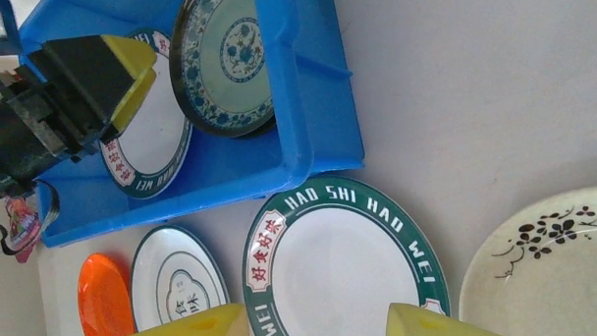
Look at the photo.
Query: Tell me, which is closer to the gripper's fingertips: the cream plate seen at column 546, row 282 or the green-rimmed plate seen at column 144, row 159?
Result: the cream plate
Query: Destination is the lettered plate seen at column 335, row 252. Moving the green-rimmed plate seen at column 144, row 159 there: closer to the camera or farther from the camera?
Result: closer
Query: For the lettered plate seen at column 335, row 252 to reach the green-rimmed plate seen at column 144, row 159, which vertical direction in the image does it need to move?
Result: up
Query: To place the lettered plate seen at column 335, row 252 at the green-rimmed plate seen at column 144, row 159, which direction across the image would it travel, left or right?
Result: left
